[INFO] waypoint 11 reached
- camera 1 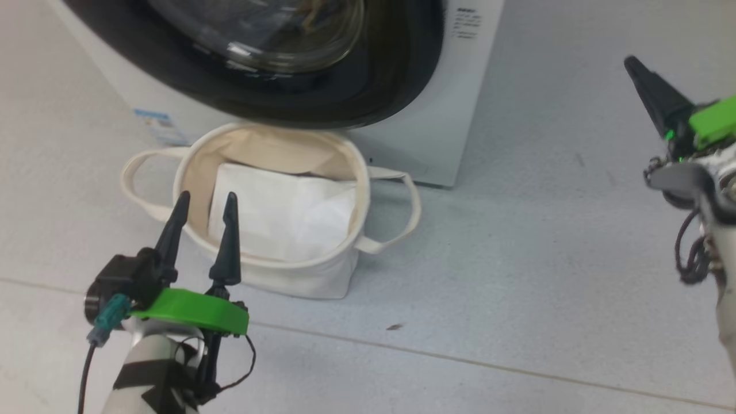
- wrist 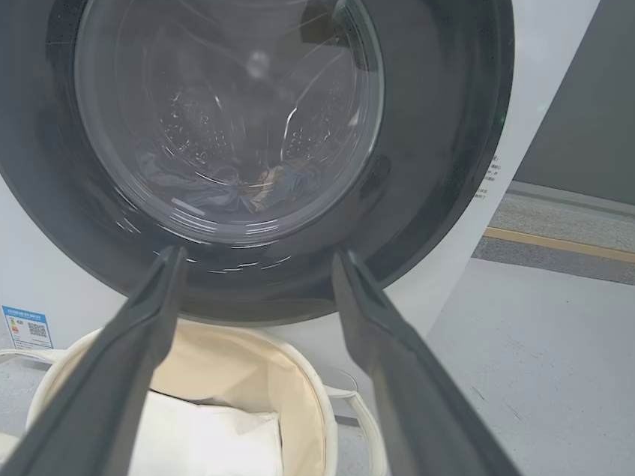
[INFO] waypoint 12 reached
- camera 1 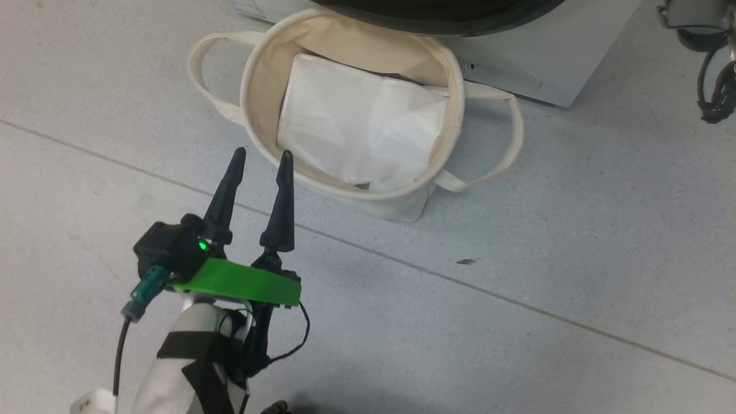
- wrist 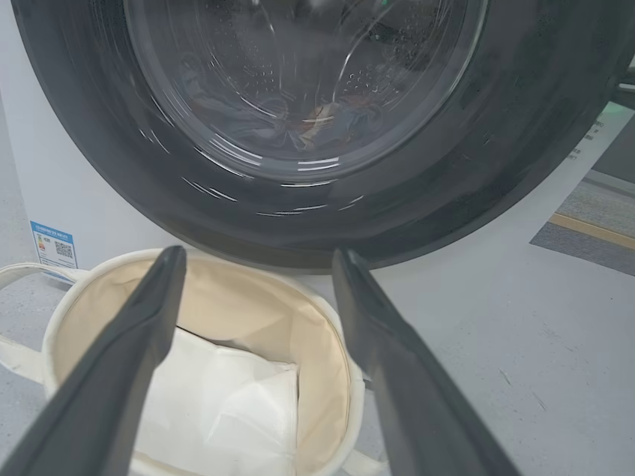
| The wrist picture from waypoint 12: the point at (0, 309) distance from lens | 50.4 centimeters. |
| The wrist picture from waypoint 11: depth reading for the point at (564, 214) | 142.1 centimeters. |
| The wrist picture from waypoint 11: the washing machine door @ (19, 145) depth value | 32.2 centimeters. |
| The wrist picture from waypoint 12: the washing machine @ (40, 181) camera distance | 41.3 centimeters. |
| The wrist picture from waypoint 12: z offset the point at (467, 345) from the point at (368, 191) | 39.2 centimeters. |
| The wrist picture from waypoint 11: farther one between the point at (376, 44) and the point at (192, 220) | The point at (192, 220). |
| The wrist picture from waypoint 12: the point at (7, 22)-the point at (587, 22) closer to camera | The point at (587, 22). |
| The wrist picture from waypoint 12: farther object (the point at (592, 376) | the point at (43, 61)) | The point at (592, 376). |
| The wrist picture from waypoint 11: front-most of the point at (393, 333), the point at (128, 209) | The point at (393, 333). |
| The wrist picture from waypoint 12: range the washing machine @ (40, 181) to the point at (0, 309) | 24.9 centimeters. |
